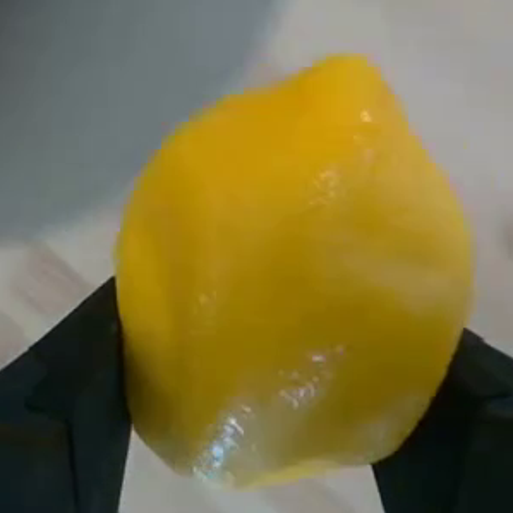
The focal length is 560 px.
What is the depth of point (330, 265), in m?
0.064
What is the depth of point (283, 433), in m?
0.068
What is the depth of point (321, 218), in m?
0.064
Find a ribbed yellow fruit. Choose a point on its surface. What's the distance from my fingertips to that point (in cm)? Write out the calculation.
Where the fingertips would meet: pixel (238, 303), depth ≈ 10.9 cm
Ribbed yellow fruit: pixel (297, 270), depth ≈ 6.4 cm
Forward = object depth - fingertip depth = 6.4 - 10.9 = -4.5 cm
Right of the fingertips ≈ 0.3 cm
Down from the fingertips ≈ -1.1 cm
Distance = √(forward² + right² + down²) = √((-4.5)² + 0.3² + (-1.1)²) = 4.6 cm
